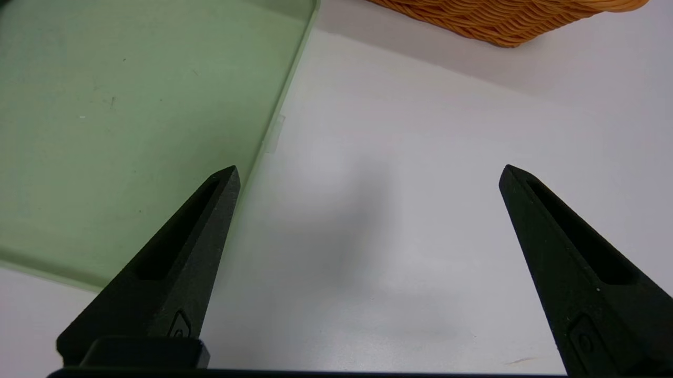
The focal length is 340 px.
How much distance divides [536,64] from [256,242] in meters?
0.28

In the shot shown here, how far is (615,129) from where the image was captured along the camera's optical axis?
11.36 inches

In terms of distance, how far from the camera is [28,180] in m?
0.20

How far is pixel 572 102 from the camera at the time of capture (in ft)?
0.95

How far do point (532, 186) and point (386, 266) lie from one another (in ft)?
0.44

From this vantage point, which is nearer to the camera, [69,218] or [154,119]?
[69,218]

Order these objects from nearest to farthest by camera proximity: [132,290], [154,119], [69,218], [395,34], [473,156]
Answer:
1. [132,290]
2. [69,218]
3. [154,119]
4. [473,156]
5. [395,34]

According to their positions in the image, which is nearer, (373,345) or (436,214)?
(373,345)

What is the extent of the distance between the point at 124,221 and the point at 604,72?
40.6 cm

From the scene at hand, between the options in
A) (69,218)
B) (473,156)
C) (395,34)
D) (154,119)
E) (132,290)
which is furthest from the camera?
(395,34)

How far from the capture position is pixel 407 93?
0.27 m

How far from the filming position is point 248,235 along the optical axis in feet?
0.70

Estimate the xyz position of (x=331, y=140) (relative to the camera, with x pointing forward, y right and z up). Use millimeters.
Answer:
(244, -5, 36)

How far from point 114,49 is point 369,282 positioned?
23.8cm

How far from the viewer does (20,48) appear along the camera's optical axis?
22.7 cm

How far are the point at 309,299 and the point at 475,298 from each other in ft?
0.36

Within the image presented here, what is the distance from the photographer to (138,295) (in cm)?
6.5

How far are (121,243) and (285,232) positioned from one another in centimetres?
9.6

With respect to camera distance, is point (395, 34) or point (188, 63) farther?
point (395, 34)

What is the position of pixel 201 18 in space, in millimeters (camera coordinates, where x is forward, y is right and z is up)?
(256, -104, 131)

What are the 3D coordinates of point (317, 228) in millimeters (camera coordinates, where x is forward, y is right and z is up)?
(223, -14, -24)

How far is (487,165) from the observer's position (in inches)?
10.13

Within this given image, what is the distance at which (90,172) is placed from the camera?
210 millimetres
